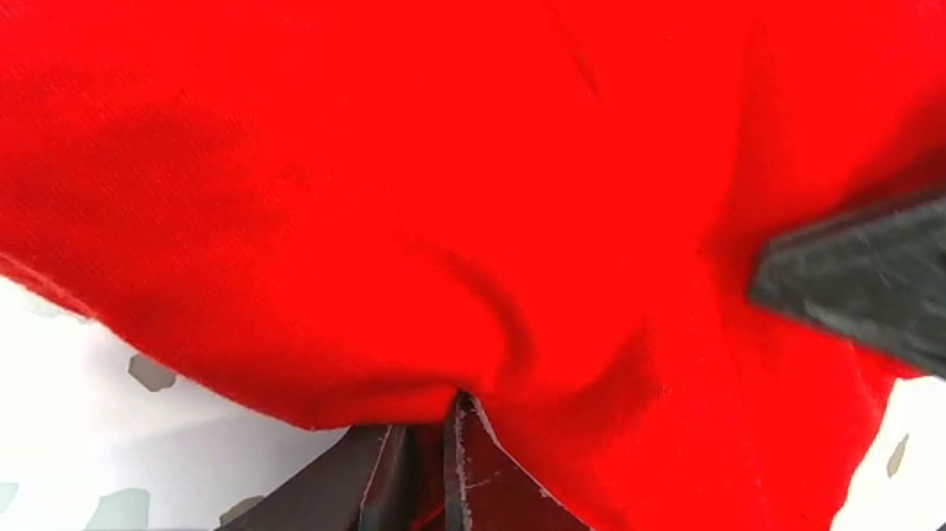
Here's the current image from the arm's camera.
Is the red cloth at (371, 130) inside 50 millimetres of the manipulator's finger tips? Return a boolean. Answer: false
